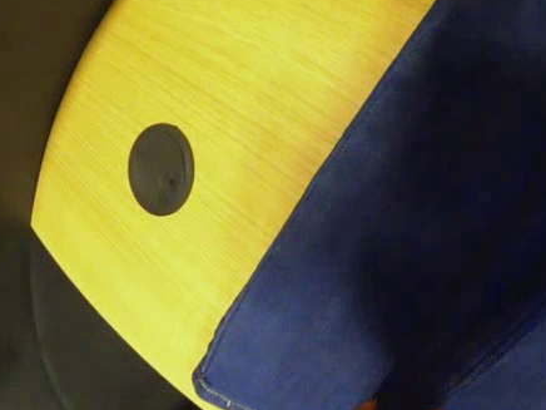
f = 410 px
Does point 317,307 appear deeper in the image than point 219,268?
no
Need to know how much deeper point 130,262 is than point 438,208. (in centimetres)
9.6
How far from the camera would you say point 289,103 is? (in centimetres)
17.3
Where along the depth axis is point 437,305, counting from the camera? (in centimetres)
14.6
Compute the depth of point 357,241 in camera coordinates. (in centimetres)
16.1
